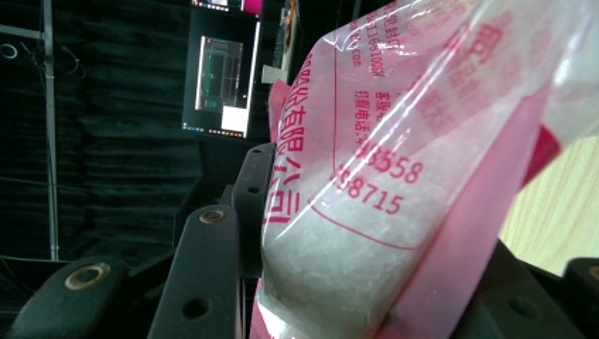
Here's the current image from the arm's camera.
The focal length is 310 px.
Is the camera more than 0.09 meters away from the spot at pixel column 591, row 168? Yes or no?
Yes
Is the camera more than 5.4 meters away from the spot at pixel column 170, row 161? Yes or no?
No
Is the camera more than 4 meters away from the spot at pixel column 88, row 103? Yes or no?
No
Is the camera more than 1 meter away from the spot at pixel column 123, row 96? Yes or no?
Yes
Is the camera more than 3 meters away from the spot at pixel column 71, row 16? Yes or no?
No
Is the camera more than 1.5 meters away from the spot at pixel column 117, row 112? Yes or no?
Yes
